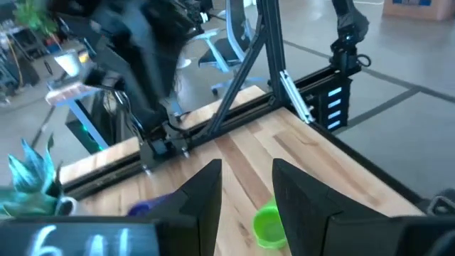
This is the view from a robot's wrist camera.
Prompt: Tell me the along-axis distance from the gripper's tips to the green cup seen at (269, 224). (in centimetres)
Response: 21.6

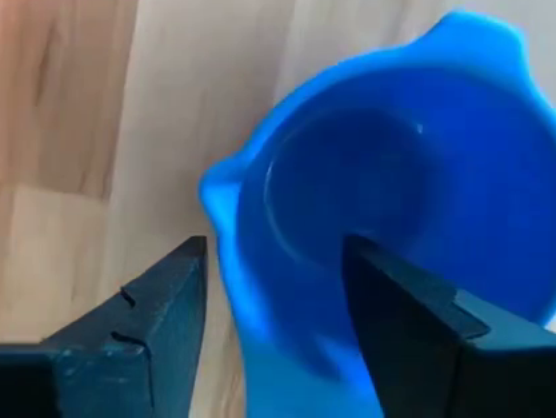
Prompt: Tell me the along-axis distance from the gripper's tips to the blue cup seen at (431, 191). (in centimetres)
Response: 2.1

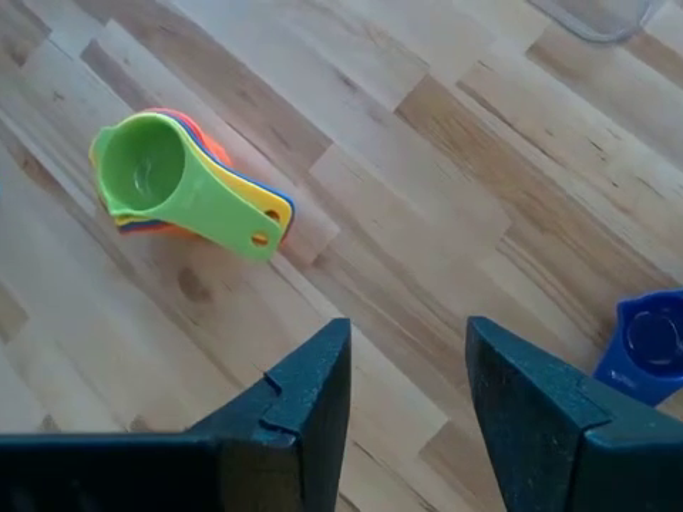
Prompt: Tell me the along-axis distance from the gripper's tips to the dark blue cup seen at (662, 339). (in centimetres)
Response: 15.1

